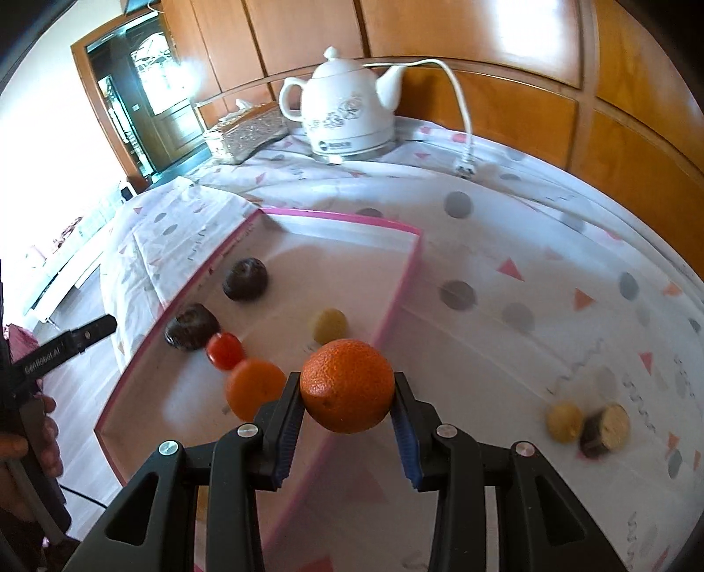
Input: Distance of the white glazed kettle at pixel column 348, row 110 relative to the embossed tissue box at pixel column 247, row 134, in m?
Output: About 0.283 meters.
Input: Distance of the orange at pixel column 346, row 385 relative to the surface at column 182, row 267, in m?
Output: About 0.295 meters.
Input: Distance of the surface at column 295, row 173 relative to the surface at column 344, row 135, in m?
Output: About 0.094 meters.
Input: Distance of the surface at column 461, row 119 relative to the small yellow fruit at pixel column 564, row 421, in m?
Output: About 0.426 meters.
